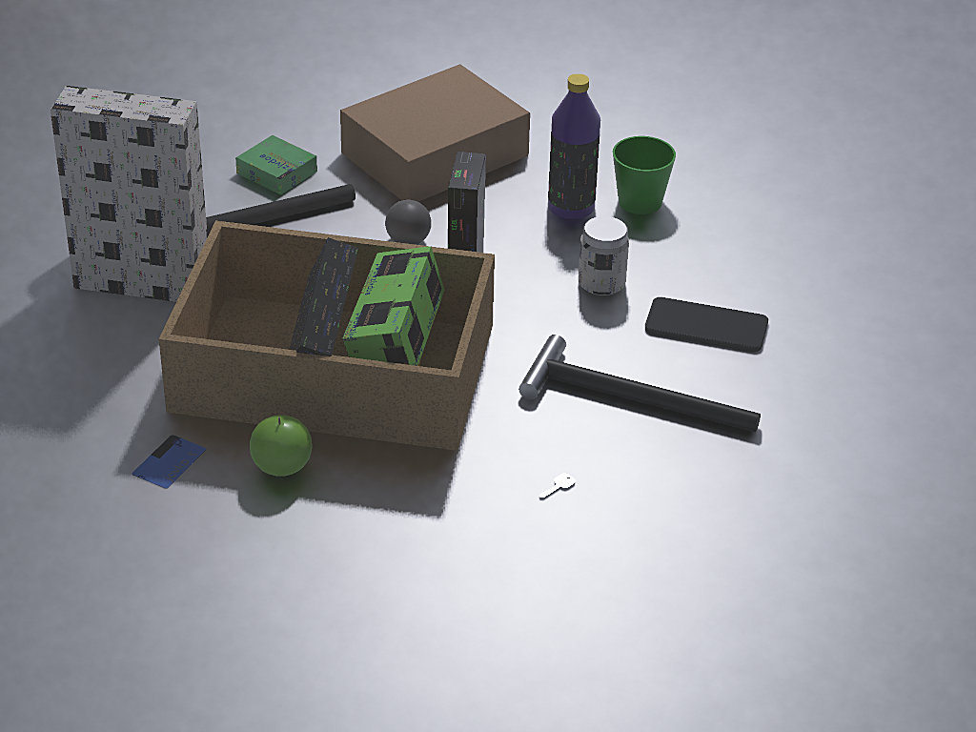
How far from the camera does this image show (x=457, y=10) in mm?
3459

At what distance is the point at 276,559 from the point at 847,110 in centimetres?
130.3

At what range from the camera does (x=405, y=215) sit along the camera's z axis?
9.495 ft

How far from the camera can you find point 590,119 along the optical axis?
9.538ft

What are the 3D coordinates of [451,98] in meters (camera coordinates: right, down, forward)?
(-0.055, -0.401, 3.100)

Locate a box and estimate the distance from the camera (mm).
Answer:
(324, 299), 2591 mm

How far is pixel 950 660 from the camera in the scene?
7.689ft

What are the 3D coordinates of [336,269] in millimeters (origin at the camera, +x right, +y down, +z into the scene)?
(-192, -123, 2622)

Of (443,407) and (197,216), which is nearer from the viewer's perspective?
(443,407)

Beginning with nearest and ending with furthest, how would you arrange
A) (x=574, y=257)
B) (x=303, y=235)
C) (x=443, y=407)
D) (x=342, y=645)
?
(x=342, y=645) < (x=443, y=407) < (x=303, y=235) < (x=574, y=257)

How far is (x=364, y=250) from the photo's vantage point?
9.001 ft

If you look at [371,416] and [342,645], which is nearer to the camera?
[342,645]

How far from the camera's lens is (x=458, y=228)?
2778 mm

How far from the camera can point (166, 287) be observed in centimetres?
281.2

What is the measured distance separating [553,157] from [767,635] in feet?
2.866

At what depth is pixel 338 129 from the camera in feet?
10.403

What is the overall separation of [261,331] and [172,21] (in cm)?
85.1

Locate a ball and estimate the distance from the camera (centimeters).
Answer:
(408,222), 289.3 centimeters

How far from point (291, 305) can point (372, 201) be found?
0.900 ft
